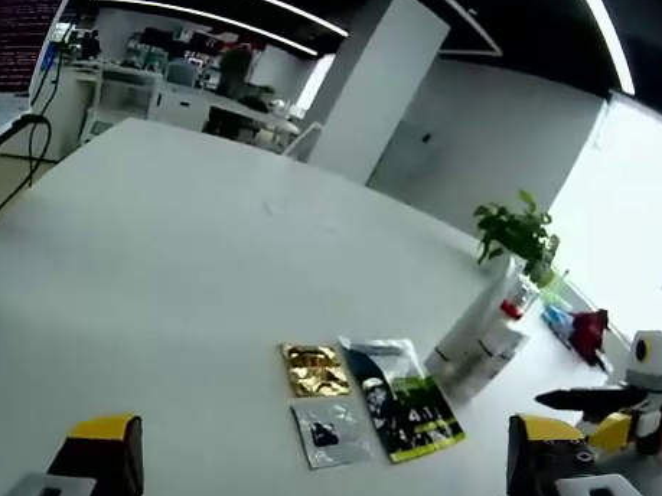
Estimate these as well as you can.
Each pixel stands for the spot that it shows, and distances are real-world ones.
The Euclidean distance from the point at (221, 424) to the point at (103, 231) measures 286 mm.
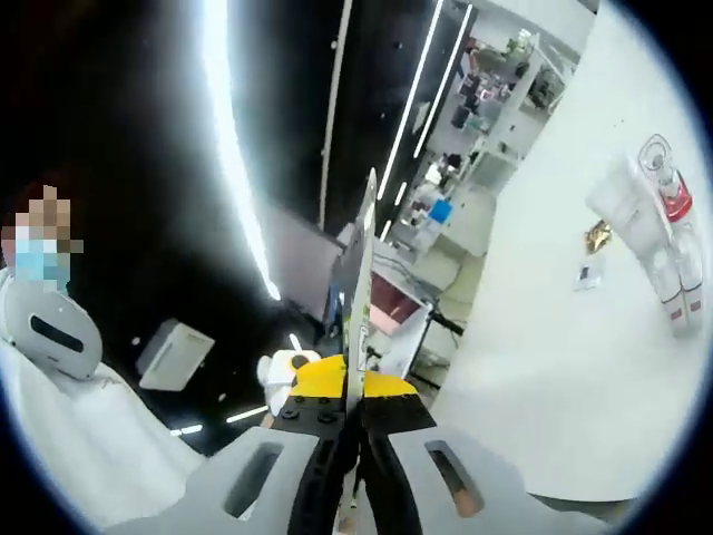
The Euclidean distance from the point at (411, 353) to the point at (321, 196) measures 3446 mm.
